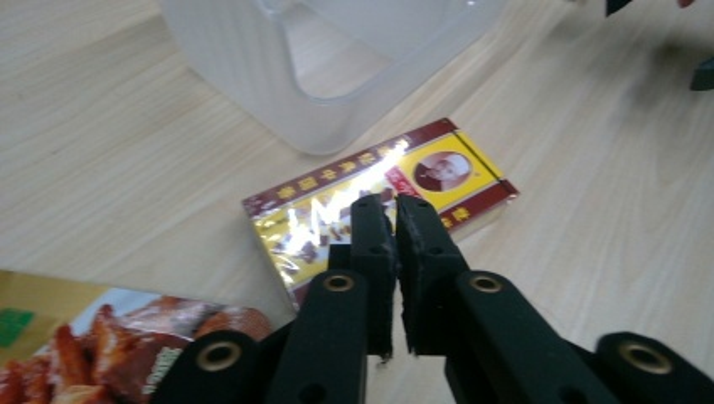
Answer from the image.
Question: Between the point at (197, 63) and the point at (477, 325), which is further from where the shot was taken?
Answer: My answer is the point at (197, 63).

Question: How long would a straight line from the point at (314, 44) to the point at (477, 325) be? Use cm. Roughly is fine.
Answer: About 25 cm apart.

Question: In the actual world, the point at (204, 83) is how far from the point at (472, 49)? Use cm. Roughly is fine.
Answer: I get 20 cm.

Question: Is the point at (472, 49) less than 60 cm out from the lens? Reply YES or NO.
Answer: YES

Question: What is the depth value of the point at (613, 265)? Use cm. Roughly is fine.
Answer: I'd estimate 19 cm.

